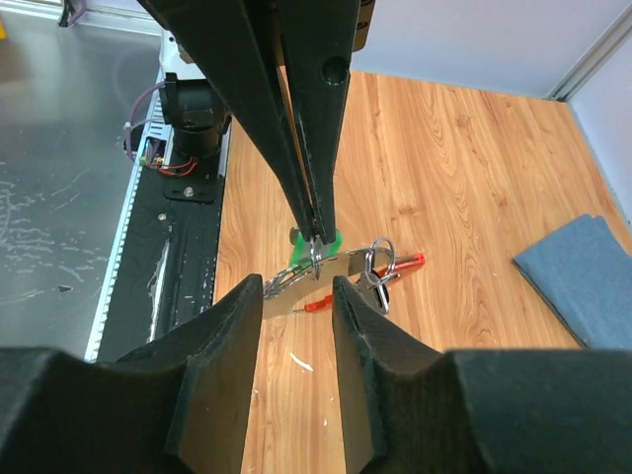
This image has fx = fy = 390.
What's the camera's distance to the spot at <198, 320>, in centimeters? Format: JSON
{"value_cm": 9.8}
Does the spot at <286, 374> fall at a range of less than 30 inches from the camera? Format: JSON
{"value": true}
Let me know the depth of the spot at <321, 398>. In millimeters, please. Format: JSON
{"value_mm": 446}
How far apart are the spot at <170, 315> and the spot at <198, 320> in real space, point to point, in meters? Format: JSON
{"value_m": 0.396}
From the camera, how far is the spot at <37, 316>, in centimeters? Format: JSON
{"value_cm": 43.0}
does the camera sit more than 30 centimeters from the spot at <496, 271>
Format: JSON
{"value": true}
